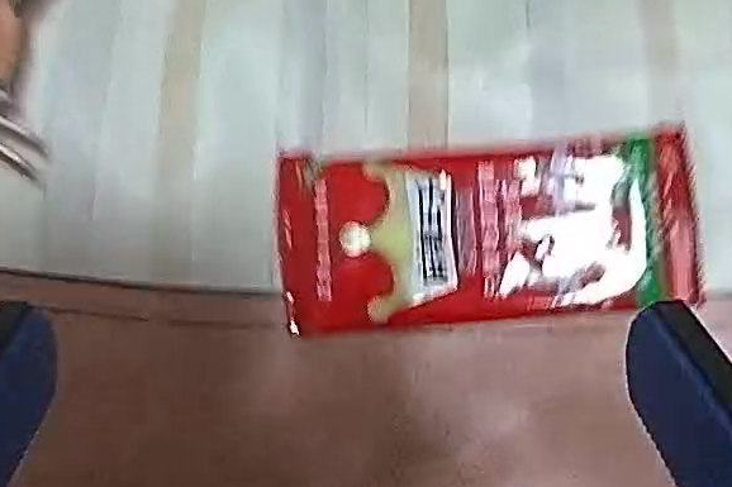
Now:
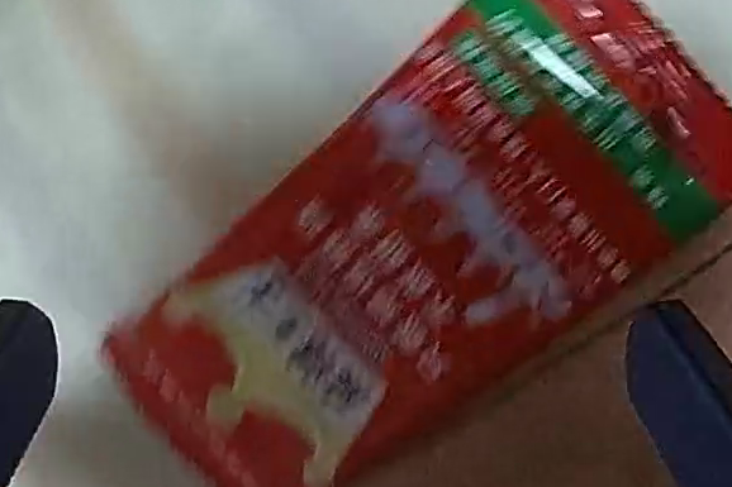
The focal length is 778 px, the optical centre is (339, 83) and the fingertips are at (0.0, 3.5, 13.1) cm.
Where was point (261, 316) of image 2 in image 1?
[420, 202]
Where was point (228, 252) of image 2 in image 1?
[430, 160]
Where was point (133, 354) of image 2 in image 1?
[319, 176]
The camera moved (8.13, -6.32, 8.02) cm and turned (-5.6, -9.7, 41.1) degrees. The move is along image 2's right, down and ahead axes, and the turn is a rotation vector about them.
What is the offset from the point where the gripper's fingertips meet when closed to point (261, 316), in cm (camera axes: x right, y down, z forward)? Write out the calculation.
Same point in image 1: (420, 202)
Lens distortion: small
Corrected for the turn = (420, 202) rotated by (5.6, 9.7, -41.1) degrees = (579, 3)
Shift in x = 579 - 261 = 318 px
Pixels from centre = 579 - 339 = 240 px
Depth = (focal length * move right - pixels from centre * move ahead) / shift = (778 * 8.13 - 240 * 8.02) / 318 = (6325.14 - 1924.8) / 318 = 4400.34 / 318 = 13.8 cm
Right of the camera = (x - centre x) * depth / focal length = (261 - 339) * 13.8 / 778 = -1.4 cm
Down from the camera = (y - centre y) * depth / focal length = (316 - 83) * 13.8 / 778 = 4.1 cm
Offset = (right, down, depth) - fingertips = (-1.4, 4.1, 13.8) - (0.0, 3.5, 13.1) = (-1.4, 0.6, 0.7) cm
Between the fingers? maybe
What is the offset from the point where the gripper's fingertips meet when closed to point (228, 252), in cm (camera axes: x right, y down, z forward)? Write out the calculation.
Same point in image 1: (430, 160)
Lens distortion: small
Corrected for the turn = (430, 160) rotated by (5.6, 9.7, -41.1) degrees = (559, -37)
Shift in x = 559 - 228 = 331 px
Pixels from centre = 559 - 339 = 220 px
Depth = (focal length * move right - pixels from centre * move ahead) / shift = (778 * 8.13 - 220 * 8.02) / 331 = (6325.14 - 1764.4) / 331 = 4560.74 / 331 = 13.8 cm
Right of the camera = (x - centre x) * depth / focal length = (228 - 339) * 13.8 / 778 = -2.0 cm
Down from the camera = (y - centre y) * depth / focal length = (252 - 83) * 13.8 / 778 = 3.0 cm
Offset = (right, down, depth) - fingertips = (-2.0, 3.0, 13.8) - (0.0, 3.5, 13.1) = (-2.0, -0.5, 0.7) cm
Between the fingers? maybe
